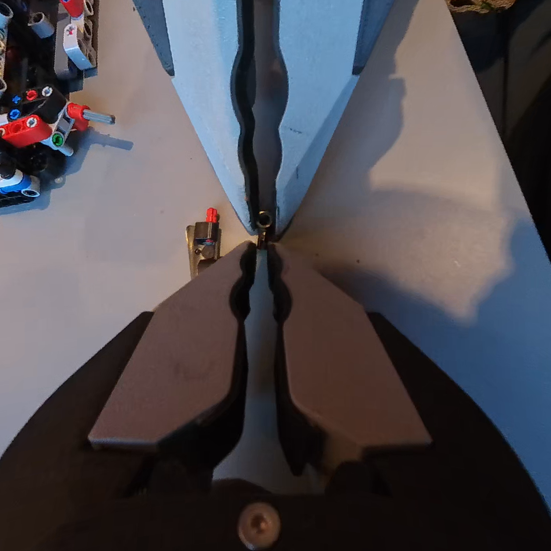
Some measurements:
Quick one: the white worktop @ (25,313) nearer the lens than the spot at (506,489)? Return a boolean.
False
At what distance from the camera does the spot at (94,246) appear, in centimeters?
Its depth is about 16.7 centimeters.
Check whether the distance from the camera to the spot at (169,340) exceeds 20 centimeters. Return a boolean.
False
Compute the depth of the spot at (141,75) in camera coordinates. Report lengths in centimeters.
I'd estimate 18.8 centimeters.
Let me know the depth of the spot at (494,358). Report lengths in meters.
Looks like 0.135 meters.
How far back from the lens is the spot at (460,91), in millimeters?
Roughly 163 millimeters from the viewpoint.
